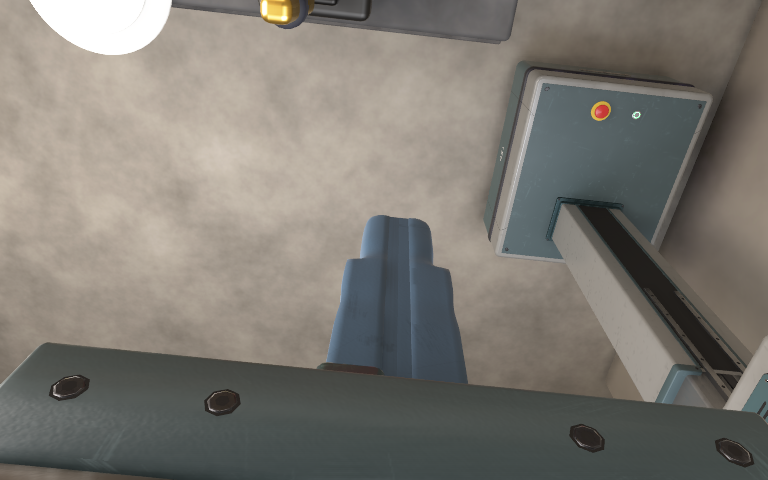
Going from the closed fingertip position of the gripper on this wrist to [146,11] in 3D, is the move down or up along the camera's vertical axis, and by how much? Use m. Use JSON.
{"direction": "up", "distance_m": 0.288}

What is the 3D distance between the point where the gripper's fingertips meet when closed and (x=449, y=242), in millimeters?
1580

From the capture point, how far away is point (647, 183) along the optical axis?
1.334m

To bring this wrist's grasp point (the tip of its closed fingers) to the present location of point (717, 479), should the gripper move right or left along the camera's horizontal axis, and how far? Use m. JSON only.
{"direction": "right", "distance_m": 0.040}

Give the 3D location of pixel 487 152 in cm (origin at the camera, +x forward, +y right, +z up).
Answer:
(157.5, 32.3, 27.3)

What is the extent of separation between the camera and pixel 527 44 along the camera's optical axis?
1423mm

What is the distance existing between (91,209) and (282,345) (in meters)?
0.825

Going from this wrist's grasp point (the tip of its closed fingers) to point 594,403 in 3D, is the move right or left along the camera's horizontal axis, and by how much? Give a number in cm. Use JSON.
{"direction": "right", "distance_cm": 2.8}

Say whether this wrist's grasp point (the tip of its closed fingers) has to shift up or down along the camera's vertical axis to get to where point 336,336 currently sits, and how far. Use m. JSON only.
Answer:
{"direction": "down", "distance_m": 0.018}

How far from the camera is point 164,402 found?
0.223ft

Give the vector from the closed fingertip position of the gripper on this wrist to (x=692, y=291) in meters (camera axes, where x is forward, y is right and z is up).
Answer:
(0.841, 0.610, -0.101)

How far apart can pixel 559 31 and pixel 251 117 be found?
0.927 metres

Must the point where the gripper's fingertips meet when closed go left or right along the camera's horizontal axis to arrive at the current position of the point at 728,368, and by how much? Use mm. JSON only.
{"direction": "right", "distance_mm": 542}

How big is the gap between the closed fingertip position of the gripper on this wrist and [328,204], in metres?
1.526

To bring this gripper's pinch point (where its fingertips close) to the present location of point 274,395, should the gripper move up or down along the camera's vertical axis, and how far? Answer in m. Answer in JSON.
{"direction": "down", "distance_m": 0.020}

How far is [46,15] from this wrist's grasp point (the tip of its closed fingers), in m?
0.702

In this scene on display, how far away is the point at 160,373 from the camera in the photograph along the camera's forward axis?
2.85 inches

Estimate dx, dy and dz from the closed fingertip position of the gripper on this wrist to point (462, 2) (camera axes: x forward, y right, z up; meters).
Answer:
(0.464, 0.094, 0.297)

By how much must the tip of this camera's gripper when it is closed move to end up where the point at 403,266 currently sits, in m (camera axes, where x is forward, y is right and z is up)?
(-0.032, 0.001, -0.006)

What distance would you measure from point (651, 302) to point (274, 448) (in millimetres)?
1029
